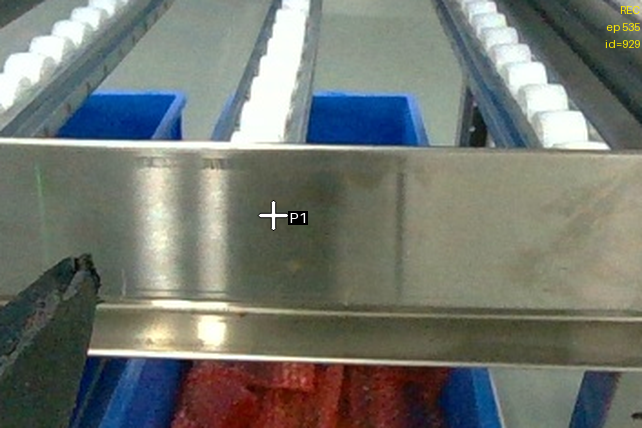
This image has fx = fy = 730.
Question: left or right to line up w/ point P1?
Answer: Left.

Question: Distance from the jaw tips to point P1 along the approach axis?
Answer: Around 13.5 cm.

